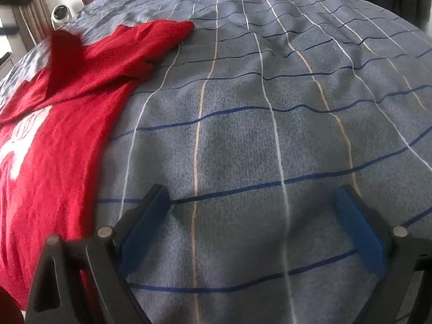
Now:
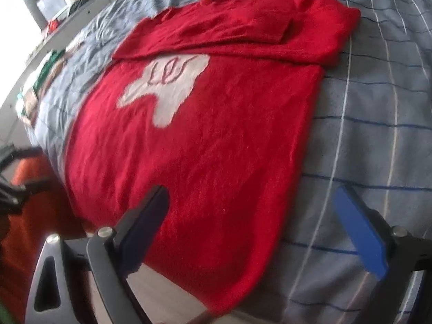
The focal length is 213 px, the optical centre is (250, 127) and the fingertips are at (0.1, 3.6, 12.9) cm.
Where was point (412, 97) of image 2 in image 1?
[227, 83]
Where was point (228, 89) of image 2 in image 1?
[53, 131]
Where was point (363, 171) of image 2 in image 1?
[163, 184]
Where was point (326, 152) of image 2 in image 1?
[118, 171]
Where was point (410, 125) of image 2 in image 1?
[217, 113]
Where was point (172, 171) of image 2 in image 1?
[20, 218]
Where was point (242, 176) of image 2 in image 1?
[54, 211]
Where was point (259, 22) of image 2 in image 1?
[95, 62]
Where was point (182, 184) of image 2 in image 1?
[26, 228]
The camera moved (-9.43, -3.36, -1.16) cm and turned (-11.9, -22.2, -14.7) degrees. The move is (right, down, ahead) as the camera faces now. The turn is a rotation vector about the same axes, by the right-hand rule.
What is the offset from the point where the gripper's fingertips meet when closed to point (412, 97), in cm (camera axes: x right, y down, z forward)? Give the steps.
In image 1: (227, 83)
Lens distortion: too large to triangulate
Estimated depth ≈ 15.6 cm
Right of the camera ≈ 15.3 cm
Down from the camera ≈ -2.9 cm
From the fingertips = (right, down, depth) - fingertips = (15.3, -2.9, 15.6) - (0.1, 3.6, 12.9) = (15.2, -6.5, 2.7) cm
Between the fingers? no
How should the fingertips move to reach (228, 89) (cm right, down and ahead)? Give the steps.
In image 1: (53, 131)
Lens distortion: too large to triangulate
Estimated depth ≈ 20.5 cm
Right of the camera = (x - centre x) · depth / focal length = (228 - 250) · 20.5 / 213 = -2.1 cm
Down from the camera = (y - centre y) · depth / focal length = (89 - 127) · 20.5 / 213 = -3.7 cm
From the fingertips = (right, down, depth) - fingertips = (-2.1, -3.7, 20.5) - (0.1, 3.6, 12.9) = (-2.2, -7.3, 7.6) cm
Between the fingers? no
